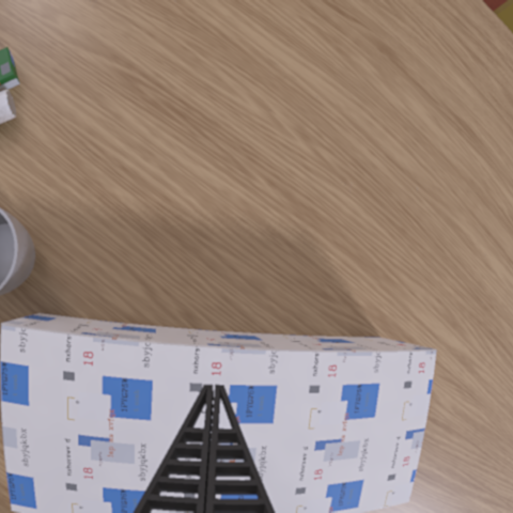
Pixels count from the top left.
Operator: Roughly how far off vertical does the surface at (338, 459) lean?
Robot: 90 deg
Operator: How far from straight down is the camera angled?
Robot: 15 deg
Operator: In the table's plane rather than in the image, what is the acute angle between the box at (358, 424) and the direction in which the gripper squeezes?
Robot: 5 deg
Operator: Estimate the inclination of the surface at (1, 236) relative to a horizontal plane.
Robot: 0 deg
